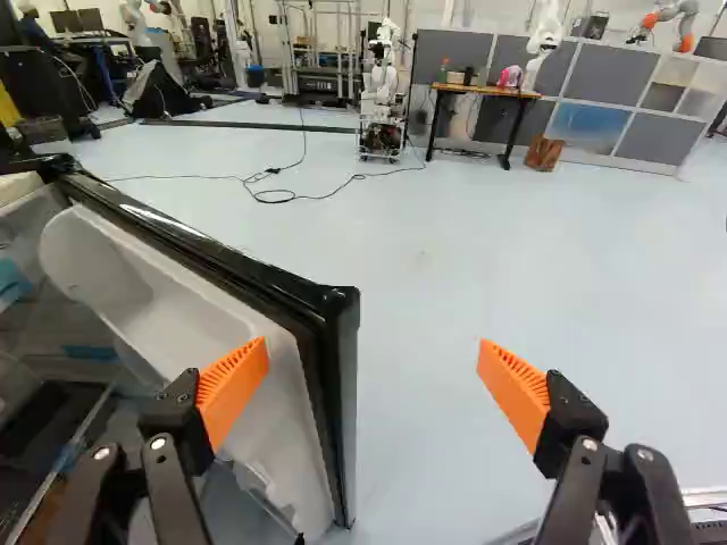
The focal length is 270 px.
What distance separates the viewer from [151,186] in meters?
2.19

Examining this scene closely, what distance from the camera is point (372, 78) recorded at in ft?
8.14

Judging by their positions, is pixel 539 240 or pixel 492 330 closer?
pixel 492 330

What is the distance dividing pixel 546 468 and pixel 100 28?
7.34 metres

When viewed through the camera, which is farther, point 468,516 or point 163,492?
point 468,516

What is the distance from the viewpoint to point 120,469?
0.315ft

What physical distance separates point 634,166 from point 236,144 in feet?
15.73

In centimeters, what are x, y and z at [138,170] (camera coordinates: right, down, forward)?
(-218.3, -105.3, 244.7)

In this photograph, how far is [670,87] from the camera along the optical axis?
2.71 m

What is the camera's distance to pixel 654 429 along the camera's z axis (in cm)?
91.9

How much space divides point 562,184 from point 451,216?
5.125 feet

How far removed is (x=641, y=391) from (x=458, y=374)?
2.361 ft

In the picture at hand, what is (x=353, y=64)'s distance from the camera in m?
4.80

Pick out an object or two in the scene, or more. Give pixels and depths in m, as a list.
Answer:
- wooden-topped desk [489, 92]: 2.597 m

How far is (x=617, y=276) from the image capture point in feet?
5.24

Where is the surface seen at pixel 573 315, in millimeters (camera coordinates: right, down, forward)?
(976, 148, 1328)

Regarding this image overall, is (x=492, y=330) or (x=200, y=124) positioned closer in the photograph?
(x=492, y=330)

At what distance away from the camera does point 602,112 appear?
2945mm
